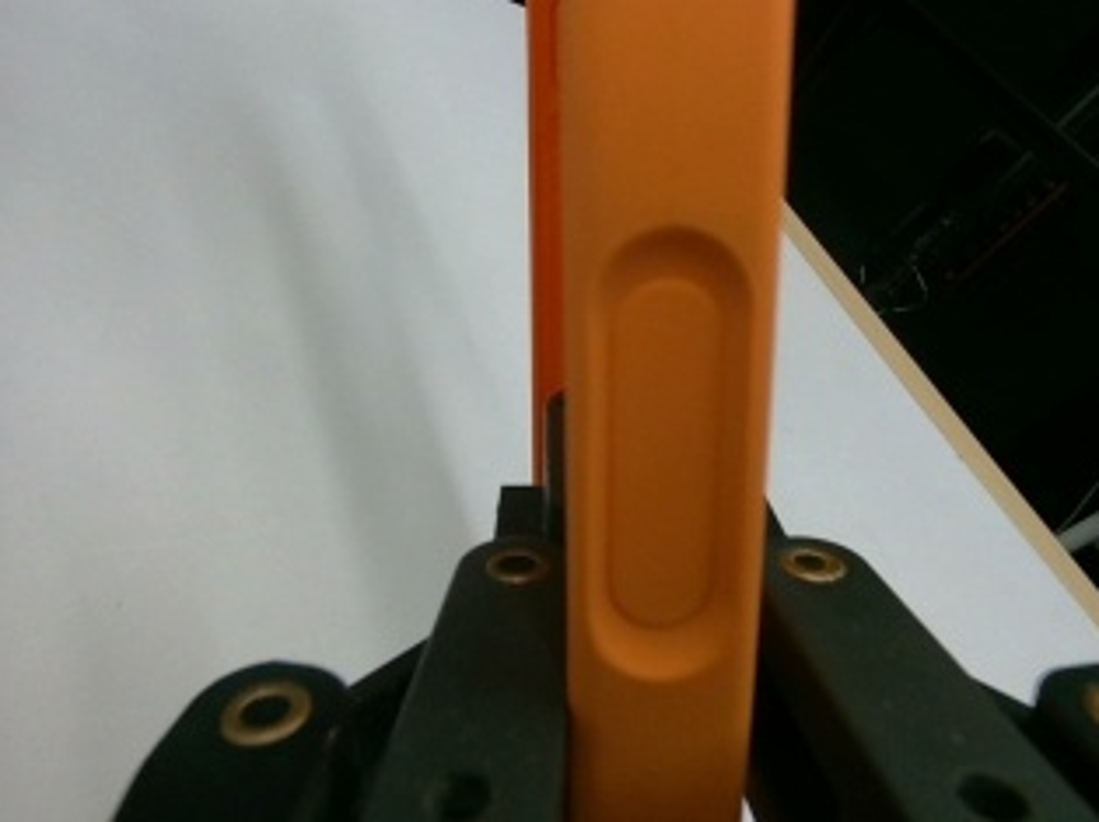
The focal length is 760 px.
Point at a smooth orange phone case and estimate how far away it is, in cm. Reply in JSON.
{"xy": [677, 50], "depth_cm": 4.3}
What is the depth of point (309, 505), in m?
0.200
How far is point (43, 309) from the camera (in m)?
0.198
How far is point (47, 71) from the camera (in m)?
0.256
